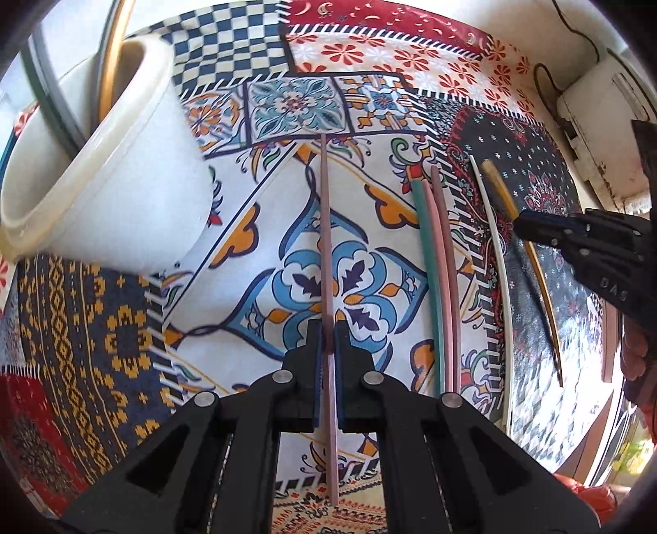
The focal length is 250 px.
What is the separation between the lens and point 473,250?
15.3cm

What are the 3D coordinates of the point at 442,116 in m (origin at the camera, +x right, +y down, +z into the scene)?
(0.096, -0.126, 0.172)

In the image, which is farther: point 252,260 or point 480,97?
point 480,97

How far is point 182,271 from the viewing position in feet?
0.401

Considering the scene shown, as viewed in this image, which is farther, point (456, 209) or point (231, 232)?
point (456, 209)

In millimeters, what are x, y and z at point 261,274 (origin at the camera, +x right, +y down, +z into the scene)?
(-35, 5, 129)

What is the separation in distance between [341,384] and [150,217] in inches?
3.72

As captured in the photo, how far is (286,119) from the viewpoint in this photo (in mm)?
148

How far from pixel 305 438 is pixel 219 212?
0.447 ft

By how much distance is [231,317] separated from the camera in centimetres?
12.3

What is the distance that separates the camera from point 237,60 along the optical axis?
0.152m

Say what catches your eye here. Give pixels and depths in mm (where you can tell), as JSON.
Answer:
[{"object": "patterned cloth", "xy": [103, 349]}, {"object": "mauve stick", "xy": [325, 229], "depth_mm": 137}, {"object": "white cup", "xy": [122, 180], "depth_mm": 52}, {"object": "white stick", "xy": [495, 247], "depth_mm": 157}]

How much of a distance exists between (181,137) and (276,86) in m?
0.113

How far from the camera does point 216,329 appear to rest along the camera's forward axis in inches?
4.73

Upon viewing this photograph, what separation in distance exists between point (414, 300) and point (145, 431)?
188mm

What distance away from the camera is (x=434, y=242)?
145mm

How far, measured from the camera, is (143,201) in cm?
6.8

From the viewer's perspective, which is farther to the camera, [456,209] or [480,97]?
[480,97]
